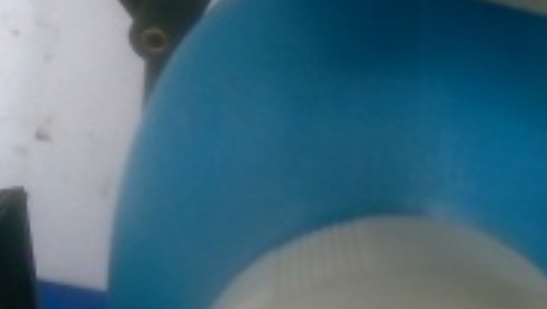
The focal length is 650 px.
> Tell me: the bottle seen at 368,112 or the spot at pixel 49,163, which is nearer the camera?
the bottle seen at 368,112
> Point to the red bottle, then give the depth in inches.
This photo doesn't show any red bottle.
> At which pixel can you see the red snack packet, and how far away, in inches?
I don't see the red snack packet anywhere in the frame.
